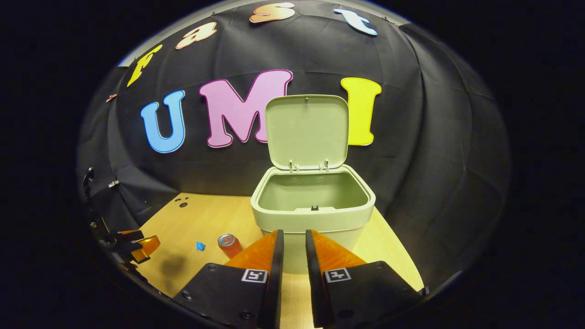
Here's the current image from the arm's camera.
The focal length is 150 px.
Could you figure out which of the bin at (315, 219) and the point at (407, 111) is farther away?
The point at (407, 111) is more distant.
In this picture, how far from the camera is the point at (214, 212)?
Looks like 62.7 centimetres.
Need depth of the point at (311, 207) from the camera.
I'd say 45.3 centimetres.
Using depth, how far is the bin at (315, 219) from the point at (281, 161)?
Just about 21.5 centimetres.
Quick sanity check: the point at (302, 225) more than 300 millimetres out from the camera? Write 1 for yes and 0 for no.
0
